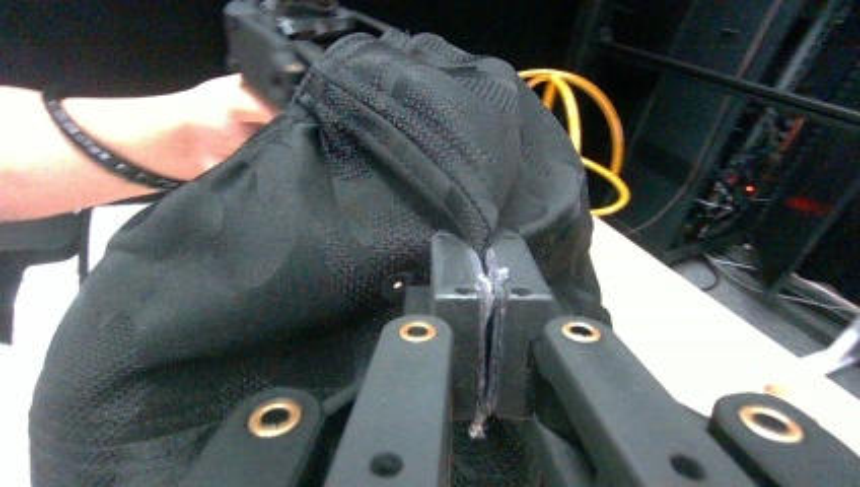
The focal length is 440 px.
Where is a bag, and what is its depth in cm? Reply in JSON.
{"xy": [232, 305], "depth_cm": 10.0}
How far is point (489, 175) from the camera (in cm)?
11.9
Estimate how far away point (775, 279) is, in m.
1.556
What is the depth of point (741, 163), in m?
1.870
